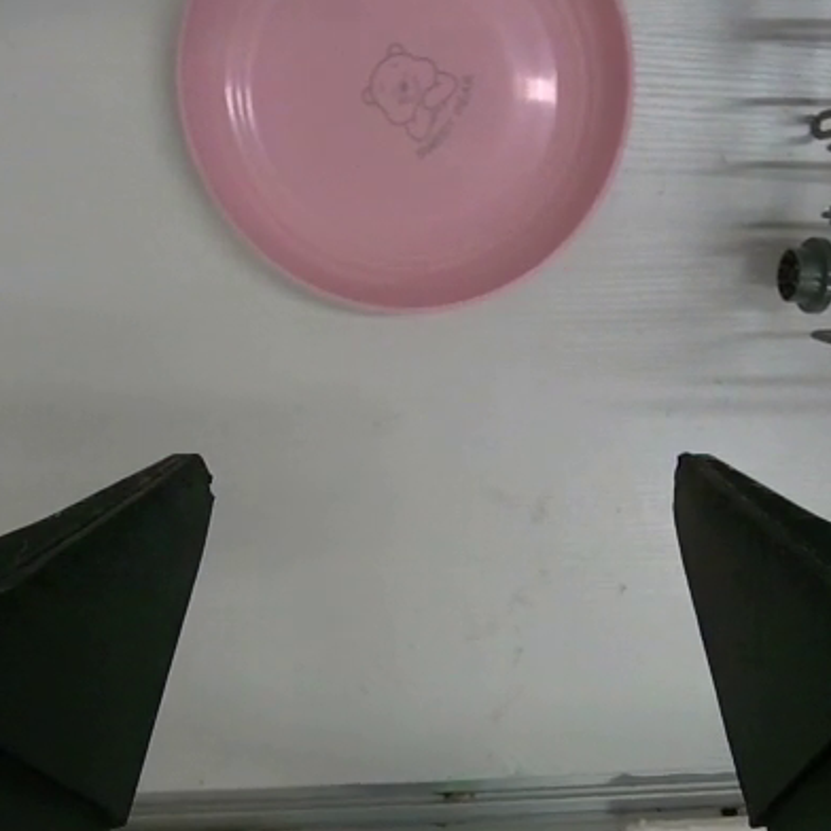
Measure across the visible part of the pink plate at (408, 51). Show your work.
Physical size: about 20.0 cm
Edges: (179, 85), (630, 85)
Apparent size = 630 - 179 = 451 px
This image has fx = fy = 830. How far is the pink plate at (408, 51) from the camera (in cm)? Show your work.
Distance from the camera = focal length * physical size / apparent size = 830 * 20.0 / 451 = 36.8 cm
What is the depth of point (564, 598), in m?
0.45
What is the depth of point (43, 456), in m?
0.41
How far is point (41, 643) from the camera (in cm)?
9.2
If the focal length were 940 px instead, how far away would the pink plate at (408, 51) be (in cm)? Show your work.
Distance from the camera = focal length * physical size / apparent size = 940 * 20.0 / 451 = 41.7 cm
